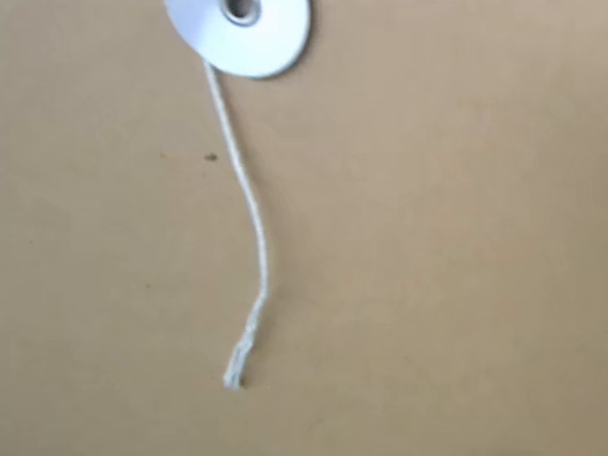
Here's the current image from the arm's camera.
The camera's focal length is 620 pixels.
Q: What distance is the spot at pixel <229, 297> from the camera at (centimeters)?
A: 14.5
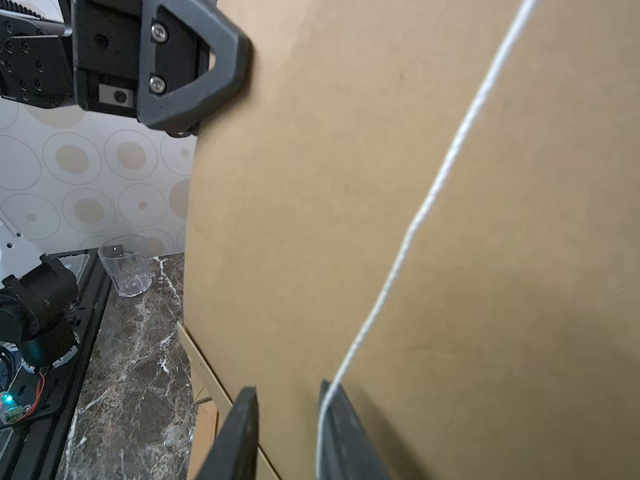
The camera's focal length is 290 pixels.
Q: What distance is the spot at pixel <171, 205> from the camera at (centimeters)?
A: 67.3
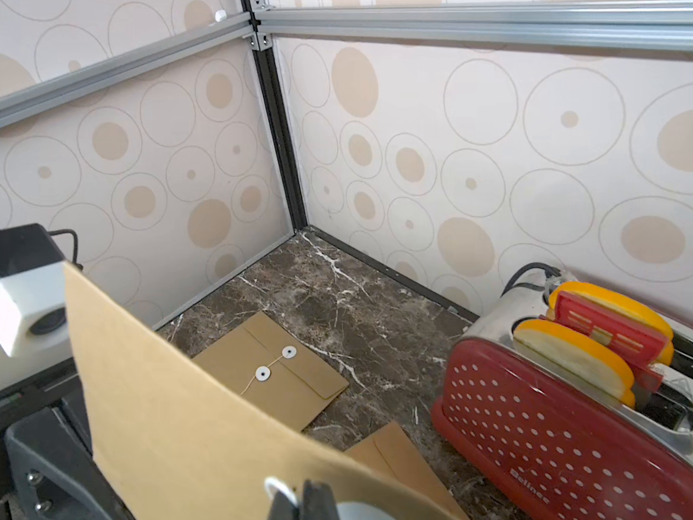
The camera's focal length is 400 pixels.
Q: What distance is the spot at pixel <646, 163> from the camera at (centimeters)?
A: 46.3
